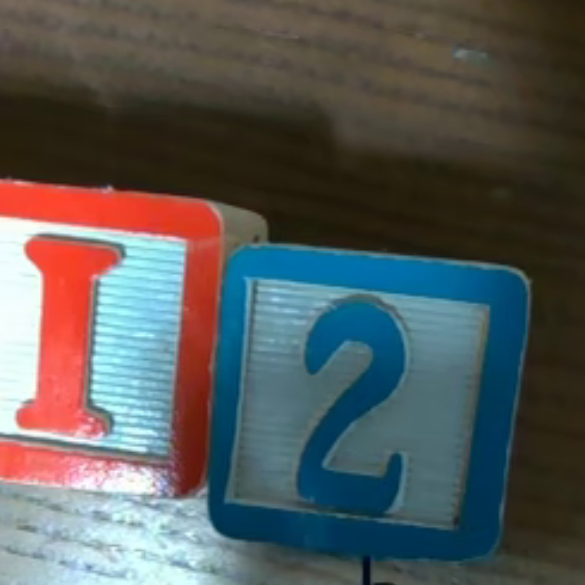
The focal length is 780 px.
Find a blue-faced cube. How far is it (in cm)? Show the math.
Position in the image: (371, 340)
Edges: (215, 389), (514, 419)
Span in the image = sqrt((514 - 215)**2 + (419 - 389)**2) = 301 px
True span ~ 3.0 cm
Depth = focal length * true span / span in the image = 780 * 3.0 / 301 = 7.8 cm
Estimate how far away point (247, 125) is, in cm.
10.2
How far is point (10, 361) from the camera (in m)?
0.078
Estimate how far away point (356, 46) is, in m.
0.099
